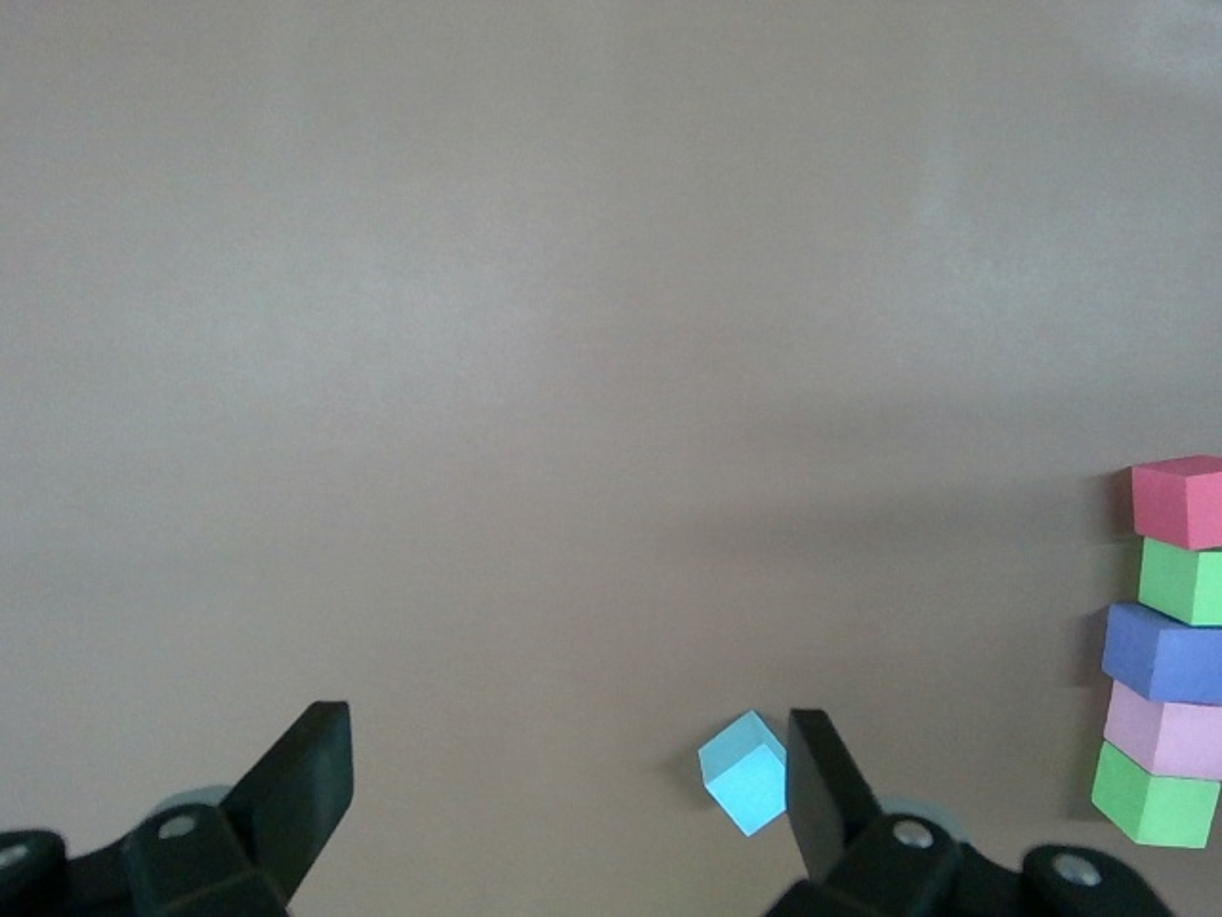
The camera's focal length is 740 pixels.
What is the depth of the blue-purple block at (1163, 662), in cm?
58.7
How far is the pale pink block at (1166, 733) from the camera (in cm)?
62.7
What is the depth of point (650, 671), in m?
0.651
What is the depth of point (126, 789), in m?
0.668
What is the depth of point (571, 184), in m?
0.592
